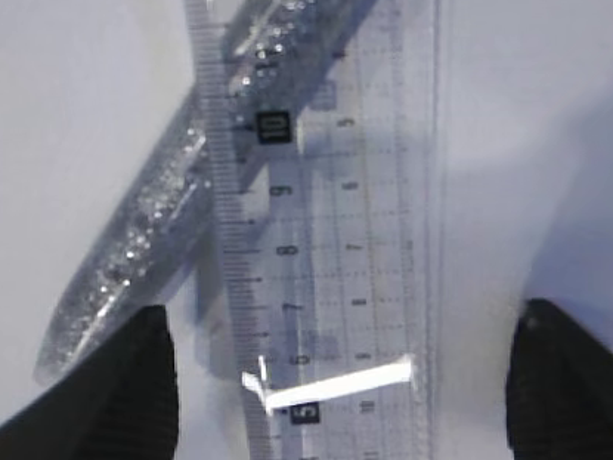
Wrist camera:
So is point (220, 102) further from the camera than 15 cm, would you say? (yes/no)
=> no
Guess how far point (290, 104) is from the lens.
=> approx. 10.9 cm
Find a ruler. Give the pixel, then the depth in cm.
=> (372, 335), 12.5 cm
